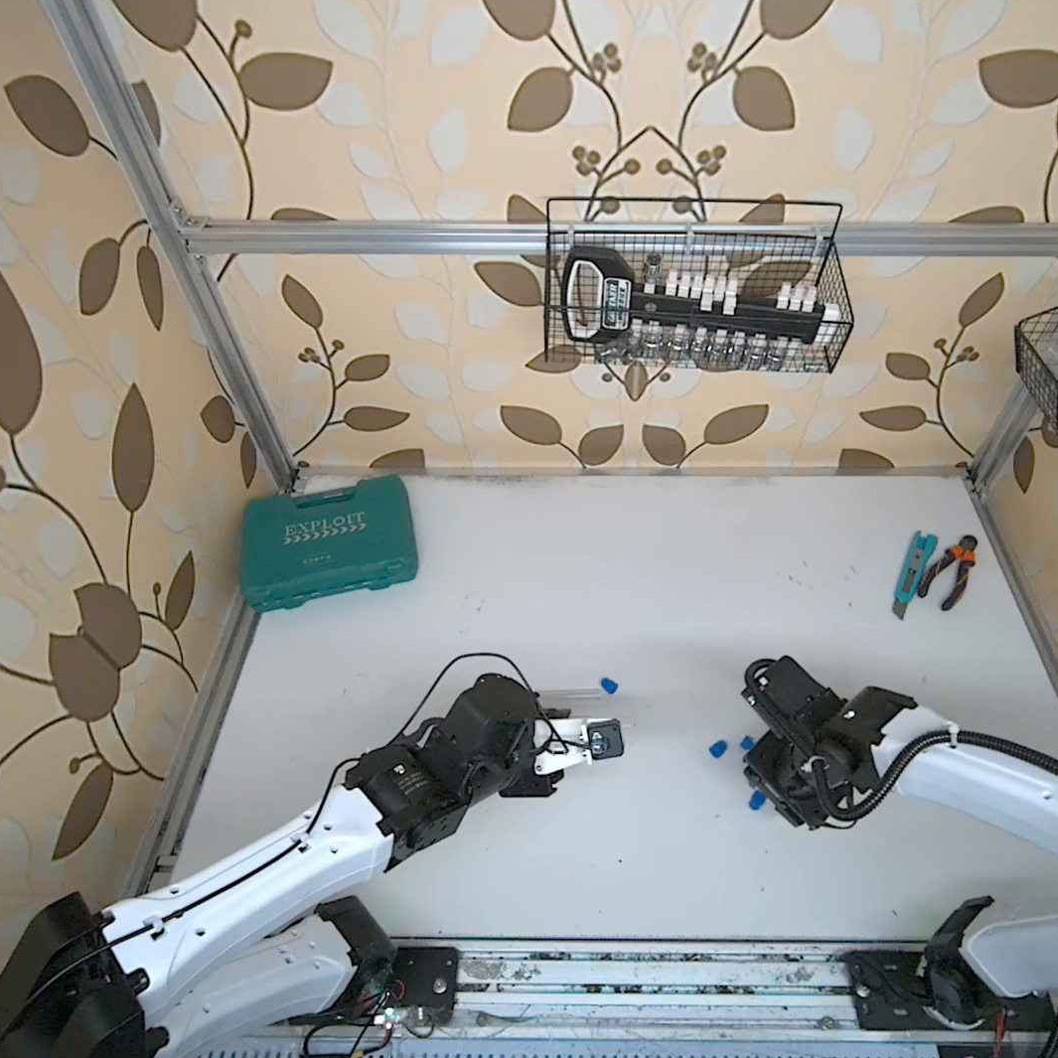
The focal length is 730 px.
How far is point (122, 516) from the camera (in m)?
0.867
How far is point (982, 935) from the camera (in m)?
0.627
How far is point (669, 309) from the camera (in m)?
0.843
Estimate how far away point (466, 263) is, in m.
0.976
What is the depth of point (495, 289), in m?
1.008
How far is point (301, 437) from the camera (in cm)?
121.7
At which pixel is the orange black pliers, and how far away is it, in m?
(963, 556), 1.105 m
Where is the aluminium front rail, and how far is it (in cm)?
(524, 989), 76.6 cm
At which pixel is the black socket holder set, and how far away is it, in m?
(601, 300), 0.863 m
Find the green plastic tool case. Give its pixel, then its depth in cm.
(307, 544), 107.4 cm
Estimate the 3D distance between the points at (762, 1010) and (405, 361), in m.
0.939
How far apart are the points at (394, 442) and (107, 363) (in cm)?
45.4
